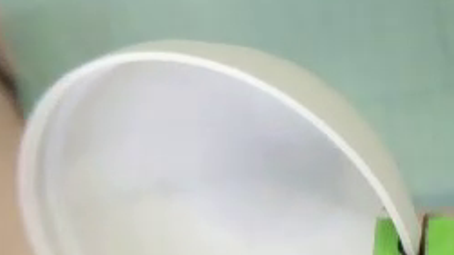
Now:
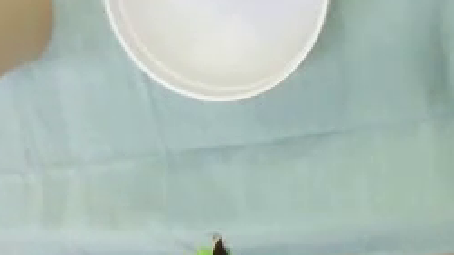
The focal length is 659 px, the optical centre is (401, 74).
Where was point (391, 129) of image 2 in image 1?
out of view
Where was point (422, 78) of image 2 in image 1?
out of view
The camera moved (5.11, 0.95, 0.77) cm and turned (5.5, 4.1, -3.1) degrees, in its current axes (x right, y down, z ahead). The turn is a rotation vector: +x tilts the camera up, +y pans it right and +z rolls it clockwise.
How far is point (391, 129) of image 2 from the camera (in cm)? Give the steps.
In image 1: out of view, so can't triangulate
Depth by eye: about 35.6 cm
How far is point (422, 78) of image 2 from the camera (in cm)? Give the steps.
In image 1: out of view, so can't triangulate
Depth by eye: about 34.8 cm
